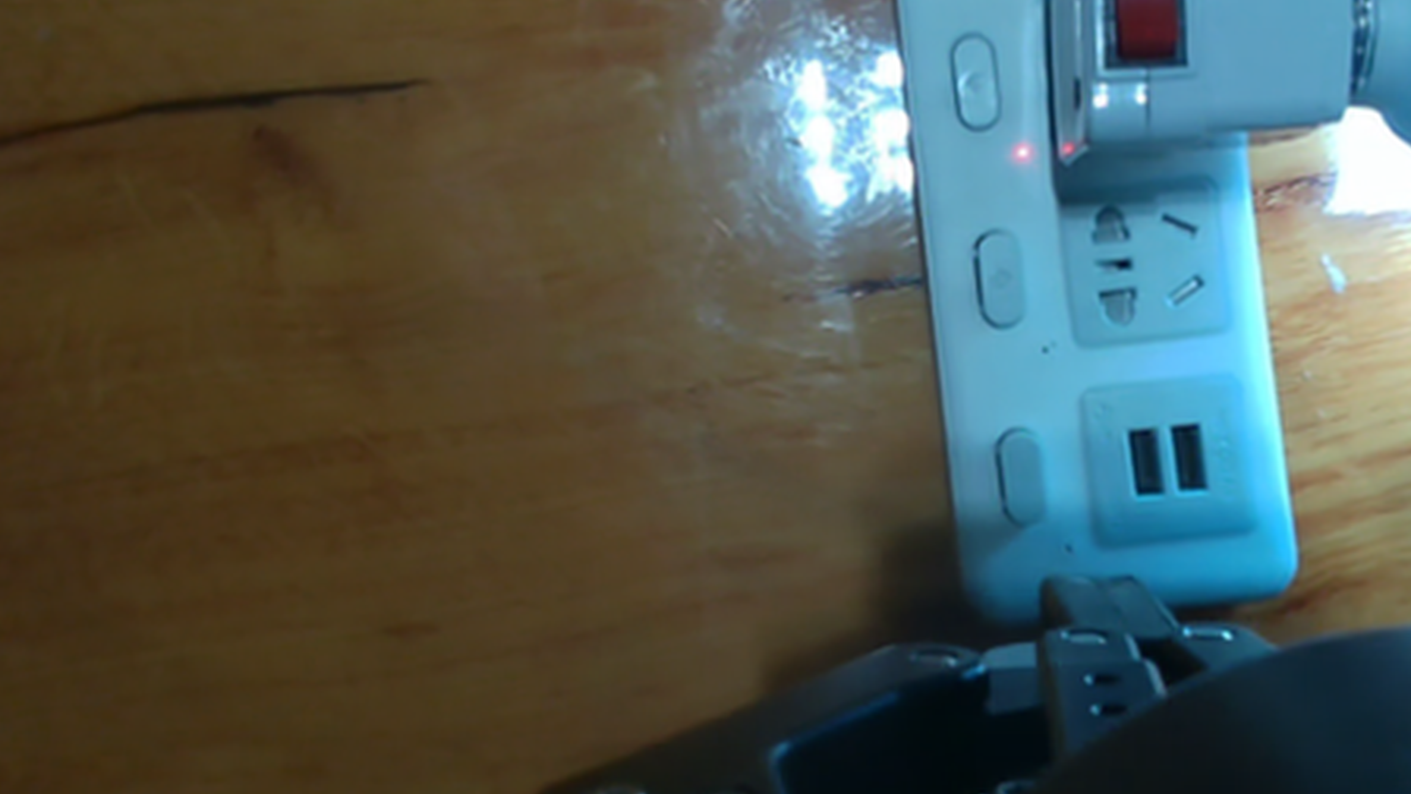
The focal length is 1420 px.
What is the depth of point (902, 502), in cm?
33.1
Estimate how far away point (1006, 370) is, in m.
0.301
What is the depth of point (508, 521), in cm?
33.4
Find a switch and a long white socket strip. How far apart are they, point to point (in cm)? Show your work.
Switch: at (996, 259), depth ≈ 30.0 cm
Long white socket strip: at (1107, 417), depth ≈ 30.0 cm
Difference in the image plane ≈ 4.1 cm
Depth difference = 30.0 − 30.0 = 0.0 cm
Straight-line distance = √(difference in the image plane² + depth difference²) = √(4.1² + 0.0²) = 4.1 cm
